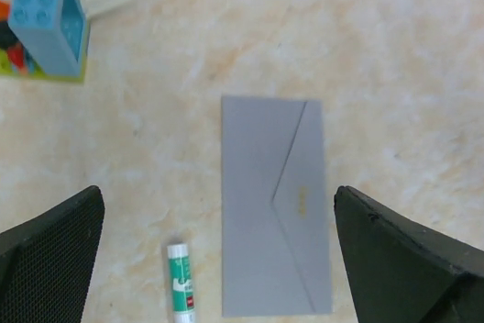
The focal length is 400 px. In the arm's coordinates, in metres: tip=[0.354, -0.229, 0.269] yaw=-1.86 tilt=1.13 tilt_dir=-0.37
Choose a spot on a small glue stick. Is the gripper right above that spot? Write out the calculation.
Small glue stick: pixel (177, 250)
Where the gripper would land: (178, 230)
Offset right in the image ≈ -0.003 m
Offset up in the image ≈ -0.020 m
Image right, in the arm's axes = (cos(yaw), sin(yaw)) = (cos(-1.86), sin(-1.86)) = (-0.285, -0.958)
Image up, in the arm's axes = (-sin(yaw), cos(yaw)) = (0.958, -0.285)
Move = offset right * image right + offset up * image up = -0.003 * (-0.285, -0.958) + (-0.020) * (0.958, -0.285) = (-0.018, 0.009) m
Target = tip + move = (0.354, -0.229) + (-0.018, 0.009) = (0.336, -0.220) m
Length of the move = sqrt((-0.018)^2 + 0.009^2) = 0.02012 m
Lined up (within 0.02 m)? 0.02012 >= 0.02, so no
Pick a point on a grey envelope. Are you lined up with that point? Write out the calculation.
Grey envelope: pixel (277, 281)
Where the gripper would land: (178, 230)
Offset right in the image ≈ 0.099 m
Offset up in the image ≈ -0.049 m
Image right, in the arm's axes = (cos(yaw), sin(yaw)) = (cos(-1.86), sin(-1.86)) = (-0.285, -0.958)
Image up, in the arm's axes = (-sin(yaw), cos(yaw)) = (0.958, -0.285)
Move = offset right * image right + offset up * image up = 0.099 * (-0.285, -0.958) + (-0.049) * (0.958, -0.285) = (-0.075, -0.081) m
Target = tip + move = (0.354, -0.229) + (-0.075, -0.081) = (0.279, -0.310) m
Length of the move = sqrt((-0.075)^2 + (-0.081)^2) = 0.110 m
Lined up (within 0.02 m)? 0.110 >= 0.02, so no
